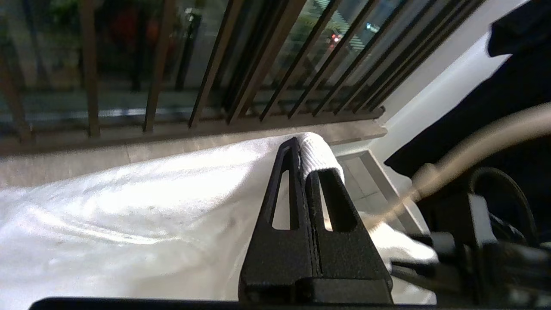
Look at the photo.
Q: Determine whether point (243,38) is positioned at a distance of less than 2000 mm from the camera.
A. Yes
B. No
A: A.
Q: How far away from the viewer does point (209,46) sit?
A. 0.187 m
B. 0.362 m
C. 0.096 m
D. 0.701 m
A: D.
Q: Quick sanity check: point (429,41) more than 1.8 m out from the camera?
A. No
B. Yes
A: A.
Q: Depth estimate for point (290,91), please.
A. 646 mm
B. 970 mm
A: B.
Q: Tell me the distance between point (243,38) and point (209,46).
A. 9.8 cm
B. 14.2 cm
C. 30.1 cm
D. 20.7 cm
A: A.
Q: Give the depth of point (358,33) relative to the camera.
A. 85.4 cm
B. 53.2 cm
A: A.
